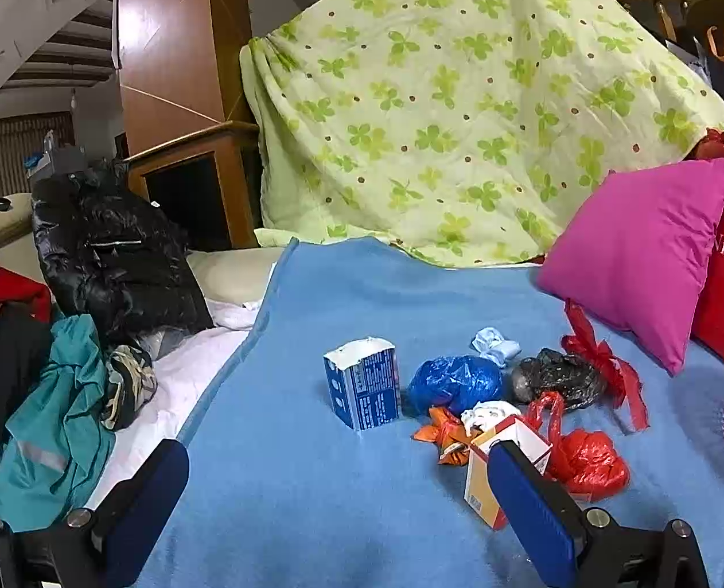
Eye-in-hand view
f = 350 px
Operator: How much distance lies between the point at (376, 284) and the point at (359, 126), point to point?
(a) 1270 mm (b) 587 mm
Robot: (b)
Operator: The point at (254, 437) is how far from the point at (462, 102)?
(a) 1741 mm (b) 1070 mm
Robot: (b)
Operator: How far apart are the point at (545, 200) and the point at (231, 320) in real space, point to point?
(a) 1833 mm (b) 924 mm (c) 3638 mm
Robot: (b)
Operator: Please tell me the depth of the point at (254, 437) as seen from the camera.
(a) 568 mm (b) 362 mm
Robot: (b)
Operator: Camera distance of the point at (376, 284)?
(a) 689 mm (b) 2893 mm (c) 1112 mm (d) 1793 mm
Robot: (a)
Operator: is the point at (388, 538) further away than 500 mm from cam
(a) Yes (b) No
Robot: (b)
